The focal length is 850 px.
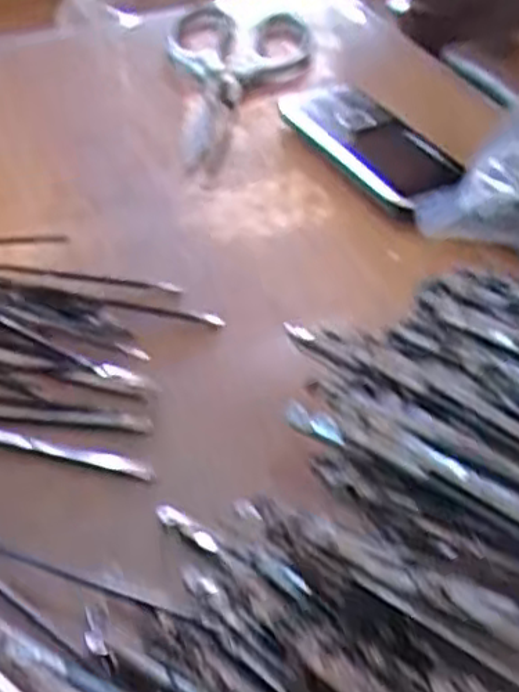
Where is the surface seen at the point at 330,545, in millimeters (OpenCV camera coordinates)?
(20, 56, 238)

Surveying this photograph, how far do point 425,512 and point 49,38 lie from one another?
19.29 inches

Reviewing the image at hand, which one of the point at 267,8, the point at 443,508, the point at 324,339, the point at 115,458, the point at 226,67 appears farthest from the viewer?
the point at 267,8

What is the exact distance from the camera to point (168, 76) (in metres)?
0.542

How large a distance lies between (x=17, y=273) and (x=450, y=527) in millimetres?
237

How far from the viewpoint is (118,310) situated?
1.228 feet

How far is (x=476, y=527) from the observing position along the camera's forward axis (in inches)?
9.28

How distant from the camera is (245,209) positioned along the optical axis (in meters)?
0.447

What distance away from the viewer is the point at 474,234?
40.3 centimetres

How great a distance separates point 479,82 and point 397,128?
0.121m

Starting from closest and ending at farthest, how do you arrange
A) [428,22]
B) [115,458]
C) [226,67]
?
1. [115,458]
2. [226,67]
3. [428,22]

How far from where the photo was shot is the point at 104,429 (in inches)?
13.10

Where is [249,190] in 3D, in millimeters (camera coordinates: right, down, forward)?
(-5, -82, 452)

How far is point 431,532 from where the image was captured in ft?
0.781

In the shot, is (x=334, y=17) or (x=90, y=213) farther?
(x=334, y=17)

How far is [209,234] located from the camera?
0.442 m

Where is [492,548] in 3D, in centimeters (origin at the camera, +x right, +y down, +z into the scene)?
(6.4, 5.6, 23.4)

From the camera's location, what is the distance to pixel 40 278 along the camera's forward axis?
0.384m

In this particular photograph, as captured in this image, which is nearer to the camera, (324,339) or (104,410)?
(324,339)

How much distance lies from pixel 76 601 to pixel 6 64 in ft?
1.383

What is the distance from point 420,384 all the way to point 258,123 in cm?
29.7

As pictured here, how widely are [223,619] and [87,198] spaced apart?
26.0cm

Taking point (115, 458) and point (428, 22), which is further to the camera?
point (428, 22)
